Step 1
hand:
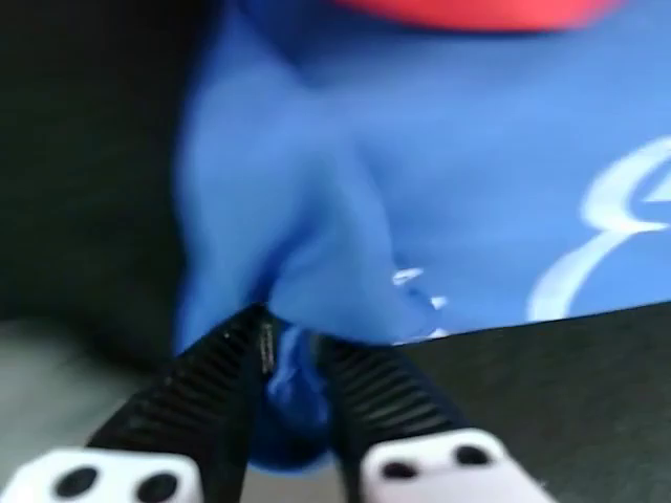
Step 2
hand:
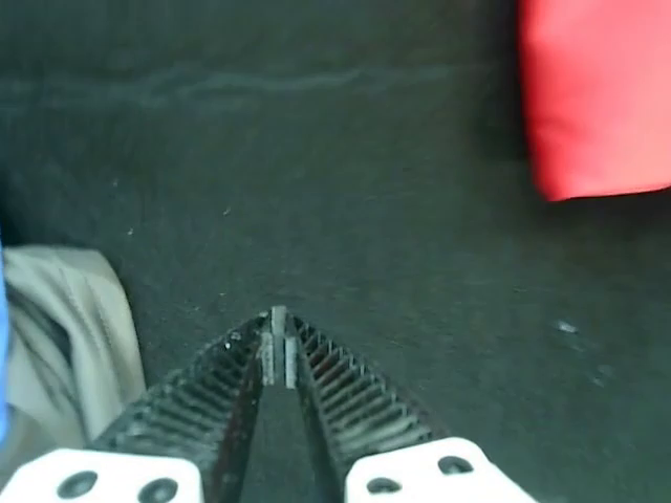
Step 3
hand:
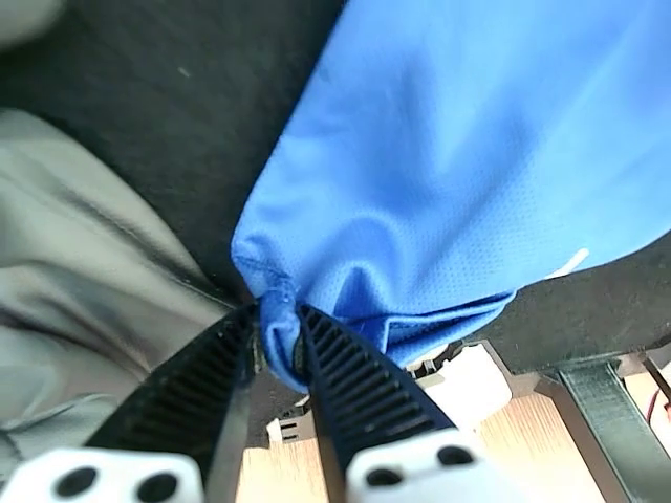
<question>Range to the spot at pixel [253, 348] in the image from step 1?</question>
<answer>4in</answer>
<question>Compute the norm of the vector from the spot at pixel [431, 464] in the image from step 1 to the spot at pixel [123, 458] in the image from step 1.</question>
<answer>2in</answer>
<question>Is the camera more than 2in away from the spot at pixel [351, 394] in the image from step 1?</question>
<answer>yep</answer>
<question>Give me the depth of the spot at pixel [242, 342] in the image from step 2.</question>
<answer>5in</answer>
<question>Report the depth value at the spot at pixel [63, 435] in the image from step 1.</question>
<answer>6in</answer>
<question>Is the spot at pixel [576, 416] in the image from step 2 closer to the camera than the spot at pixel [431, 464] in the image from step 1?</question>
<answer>nope</answer>
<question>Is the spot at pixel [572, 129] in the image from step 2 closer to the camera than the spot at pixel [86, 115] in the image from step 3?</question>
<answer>nope</answer>
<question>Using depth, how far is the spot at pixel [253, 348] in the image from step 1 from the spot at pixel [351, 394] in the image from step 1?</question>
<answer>1in</answer>
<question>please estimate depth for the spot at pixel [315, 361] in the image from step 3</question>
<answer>4in</answer>
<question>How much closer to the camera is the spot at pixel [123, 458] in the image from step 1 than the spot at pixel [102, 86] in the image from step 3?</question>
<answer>2in</answer>
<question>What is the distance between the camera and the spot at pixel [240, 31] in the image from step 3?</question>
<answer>5in</answer>
